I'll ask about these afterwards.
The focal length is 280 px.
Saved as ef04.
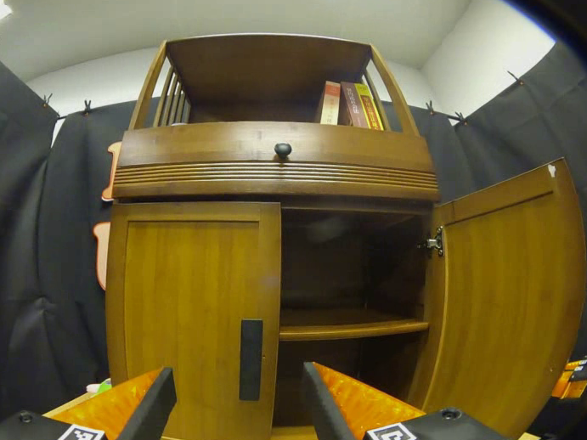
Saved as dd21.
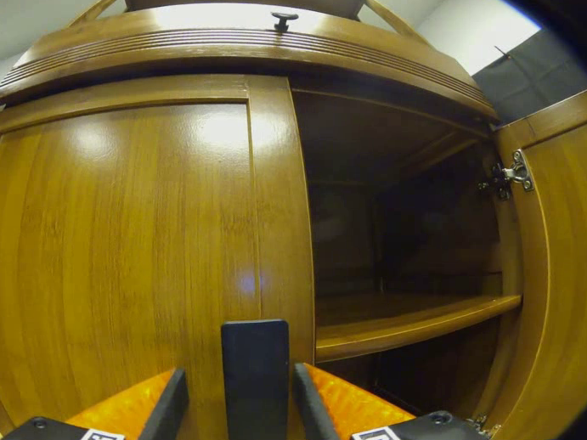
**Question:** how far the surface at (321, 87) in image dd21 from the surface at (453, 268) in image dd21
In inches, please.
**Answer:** 12.4

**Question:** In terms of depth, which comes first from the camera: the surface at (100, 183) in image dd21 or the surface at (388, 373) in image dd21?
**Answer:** surface at (100, 183) in image dd21

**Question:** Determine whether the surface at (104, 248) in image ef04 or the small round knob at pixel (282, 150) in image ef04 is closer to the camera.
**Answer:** small round knob at pixel (282, 150) in image ef04

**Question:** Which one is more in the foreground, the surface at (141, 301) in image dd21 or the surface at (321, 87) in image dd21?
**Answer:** surface at (141, 301) in image dd21

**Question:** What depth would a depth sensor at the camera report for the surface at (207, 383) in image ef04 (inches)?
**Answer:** 12.8

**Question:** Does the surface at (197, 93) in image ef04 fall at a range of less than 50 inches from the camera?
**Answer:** yes

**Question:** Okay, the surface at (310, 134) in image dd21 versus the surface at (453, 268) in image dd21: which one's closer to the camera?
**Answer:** surface at (310, 134) in image dd21

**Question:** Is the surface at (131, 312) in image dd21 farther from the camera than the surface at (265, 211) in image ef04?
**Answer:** no

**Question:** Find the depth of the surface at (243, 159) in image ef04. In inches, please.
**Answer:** 16.1

